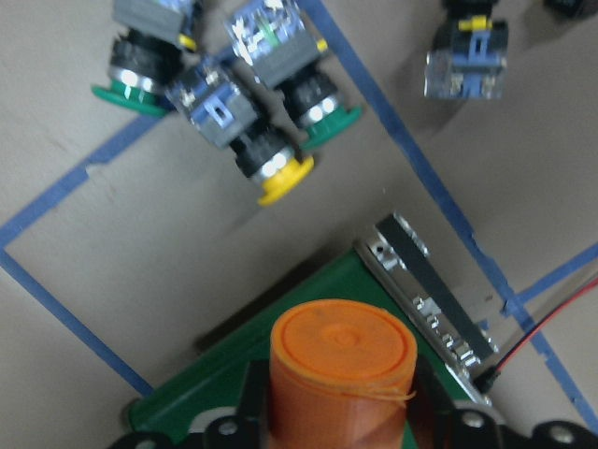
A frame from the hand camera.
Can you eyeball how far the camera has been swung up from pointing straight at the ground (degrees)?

18°

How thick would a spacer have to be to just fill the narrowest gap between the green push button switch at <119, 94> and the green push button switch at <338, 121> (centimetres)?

7.0 cm

